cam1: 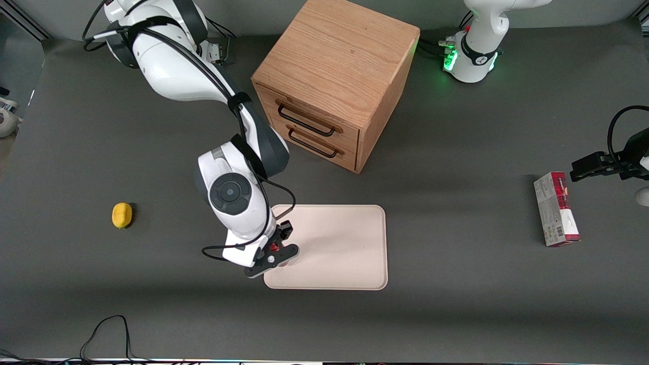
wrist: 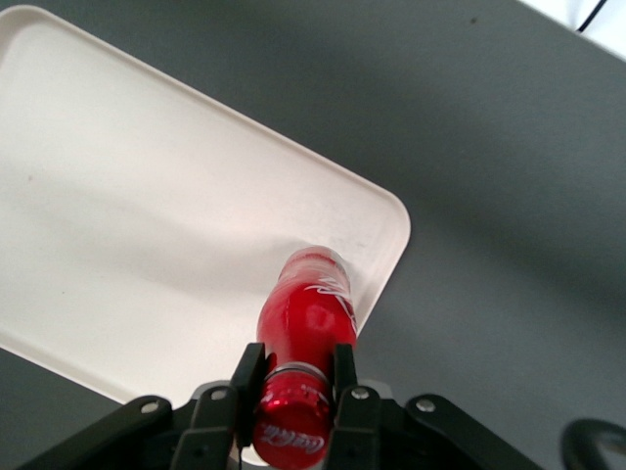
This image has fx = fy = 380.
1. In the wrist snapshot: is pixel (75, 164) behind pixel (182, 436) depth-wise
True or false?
true
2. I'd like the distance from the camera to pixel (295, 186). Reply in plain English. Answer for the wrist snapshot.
327 millimetres.
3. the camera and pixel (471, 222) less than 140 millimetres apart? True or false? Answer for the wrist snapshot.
false
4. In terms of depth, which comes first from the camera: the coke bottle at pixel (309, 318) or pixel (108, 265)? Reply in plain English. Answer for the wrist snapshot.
The coke bottle at pixel (309, 318).
